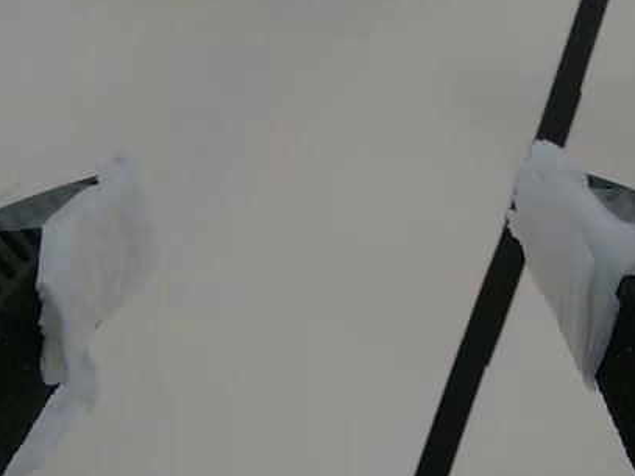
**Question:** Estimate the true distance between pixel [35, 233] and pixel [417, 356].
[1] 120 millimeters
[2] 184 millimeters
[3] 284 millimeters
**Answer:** 3

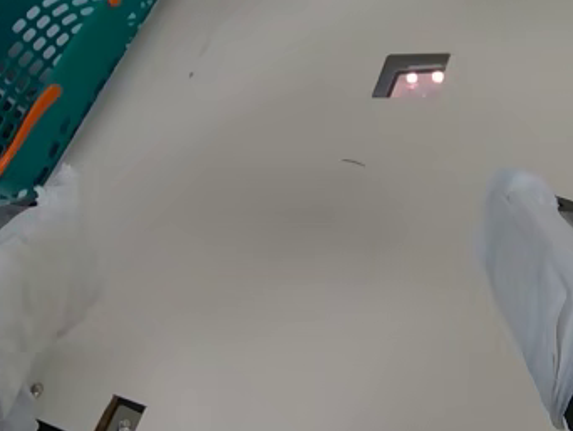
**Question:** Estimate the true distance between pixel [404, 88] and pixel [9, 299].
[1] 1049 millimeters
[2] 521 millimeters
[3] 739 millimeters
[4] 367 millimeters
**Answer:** 2

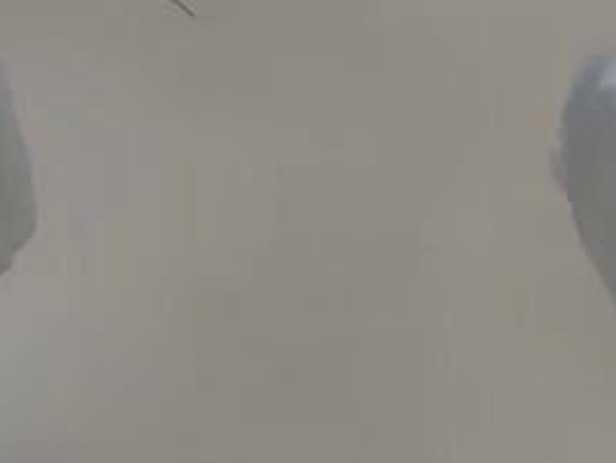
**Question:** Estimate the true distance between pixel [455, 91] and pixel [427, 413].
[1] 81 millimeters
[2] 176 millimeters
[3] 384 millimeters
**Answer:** 2

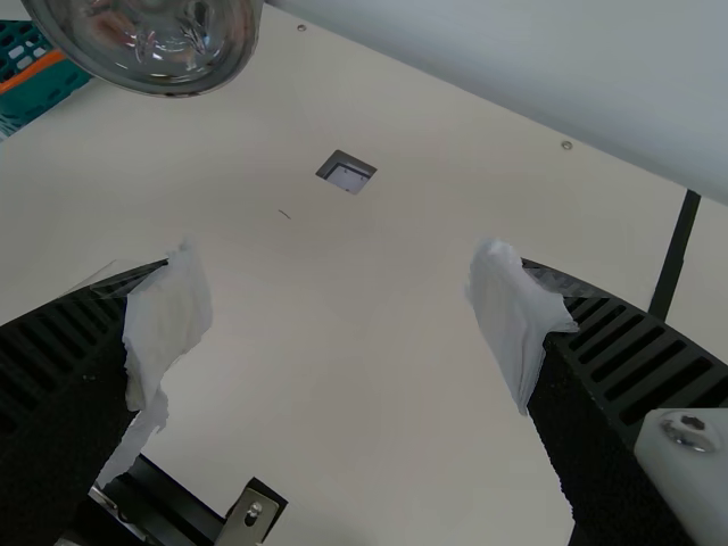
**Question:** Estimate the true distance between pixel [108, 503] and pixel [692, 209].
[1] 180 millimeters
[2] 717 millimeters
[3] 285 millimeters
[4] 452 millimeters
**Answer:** 2

